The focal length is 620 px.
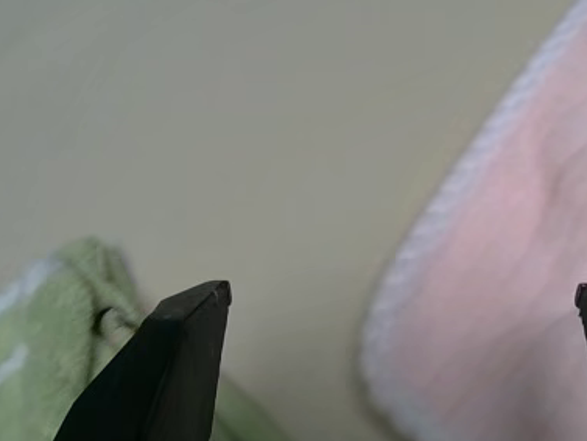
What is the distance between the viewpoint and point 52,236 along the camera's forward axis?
28.1cm

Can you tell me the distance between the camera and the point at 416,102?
252 mm

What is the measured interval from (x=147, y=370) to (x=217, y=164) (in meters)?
0.192

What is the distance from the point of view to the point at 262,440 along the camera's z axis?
0.195 m

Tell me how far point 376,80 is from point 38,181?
0.542ft

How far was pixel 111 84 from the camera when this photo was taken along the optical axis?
316mm

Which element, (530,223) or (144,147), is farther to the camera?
(144,147)

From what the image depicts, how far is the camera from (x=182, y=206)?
266mm

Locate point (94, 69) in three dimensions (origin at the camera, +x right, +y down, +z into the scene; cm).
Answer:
(-10.2, -7.7, 32.6)

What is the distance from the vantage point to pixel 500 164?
0.744 feet

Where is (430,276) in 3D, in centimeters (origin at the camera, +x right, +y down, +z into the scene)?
(4.9, 2.0, 21.6)

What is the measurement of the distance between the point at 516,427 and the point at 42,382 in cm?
14.5

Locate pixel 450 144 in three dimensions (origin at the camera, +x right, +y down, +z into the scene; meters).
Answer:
(0.062, -0.030, 0.238)

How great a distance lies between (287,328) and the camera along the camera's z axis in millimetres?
225

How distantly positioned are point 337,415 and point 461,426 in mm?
42

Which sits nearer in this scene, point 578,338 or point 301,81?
point 578,338

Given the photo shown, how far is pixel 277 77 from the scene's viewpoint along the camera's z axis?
283 mm

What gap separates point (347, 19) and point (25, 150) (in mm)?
169

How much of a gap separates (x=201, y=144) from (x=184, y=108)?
2.5 centimetres

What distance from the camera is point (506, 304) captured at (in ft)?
0.663

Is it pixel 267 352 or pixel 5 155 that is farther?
pixel 5 155
